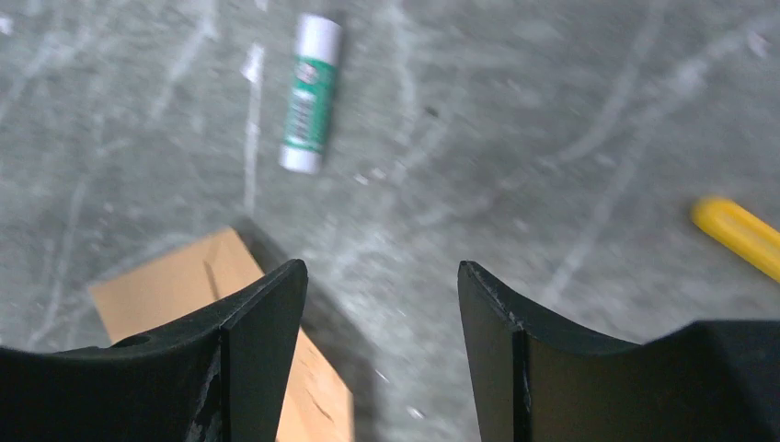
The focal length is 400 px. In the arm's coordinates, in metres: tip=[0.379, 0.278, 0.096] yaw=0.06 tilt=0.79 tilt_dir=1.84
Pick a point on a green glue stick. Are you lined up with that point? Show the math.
Green glue stick: pixel (317, 29)
Spot straight below the gripper: (417, 237)
Error right in the image ≈ -0.050 m
Error up in the image ≈ 0.111 m
Image right, in the arm's axes = (cos(yaw), sin(yaw)) = (cos(0.06), sin(0.06)) = (0.998, 0.060)
Image up, in the arm's axes = (-sin(yaw), cos(yaw)) = (-0.060, 0.998)
Move = error right × image right + error up × image up = -0.050 × (0.998, 0.060) + 0.111 × (-0.060, 0.998) = (-0.057, 0.108) m
Goal = tip + move = (0.379, 0.278) + (-0.057, 0.108) = (0.322, 0.386) m
Length of the move = √((-0.057)² + 0.108²) = 0.122 m
Lined up (within 0.02 m)? 0.122 ≥ 0.02, so no
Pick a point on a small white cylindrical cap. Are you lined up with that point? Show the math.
Small white cylindrical cap: pixel (299, 160)
Spot straight below the gripper: (417, 237)
Error right in the image ≈ -0.062 m
Error up in the image ≈ 0.044 m
Image right, in the arm's axes = (cos(yaw), sin(yaw)) = (cos(0.06), sin(0.06)) = (0.998, 0.060)
Image up, in the arm's axes = (-sin(yaw), cos(yaw)) = (-0.060, 0.998)
Move = error right × image right + error up × image up = -0.062 × (0.998, 0.060) + 0.044 × (-0.060, 0.998) = (-0.065, 0.040) m
Goal = tip + move = (0.379, 0.278) + (-0.065, 0.040) = (0.314, 0.318) m
Length of the move = √((-0.065)² + 0.040²) = 0.076 m
Lined up (within 0.02 m)? 0.076 ≥ 0.02, so no
